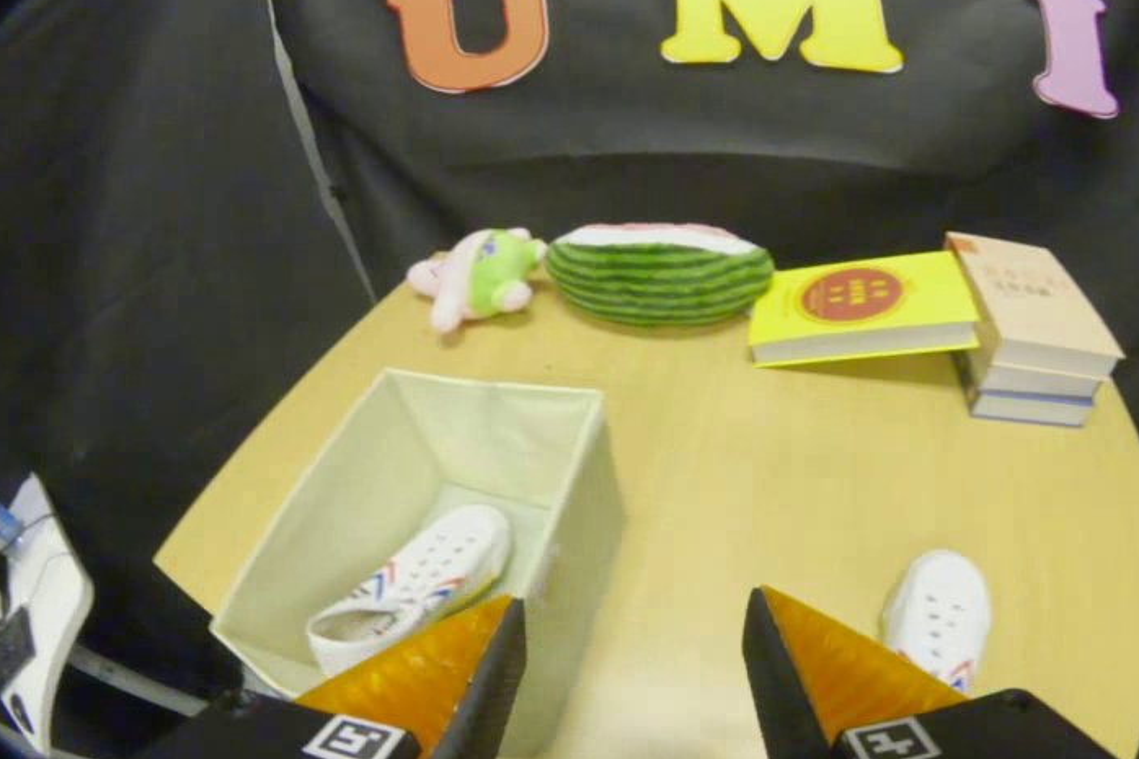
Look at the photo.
Sanity check: how long is the striped green watermelon-slice plush seen at (655, 275) really? Answer in cm.
approx. 28.5 centimetres

Which is farther out, the yellow booklet seen at (864, 307) or the small pink-and-green plush toy seen at (472, 278)?
the small pink-and-green plush toy

checking depth order, the striped green watermelon-slice plush seen at (655, 275) or the white sneaker seen at (444, 568) nearer the camera?
the white sneaker

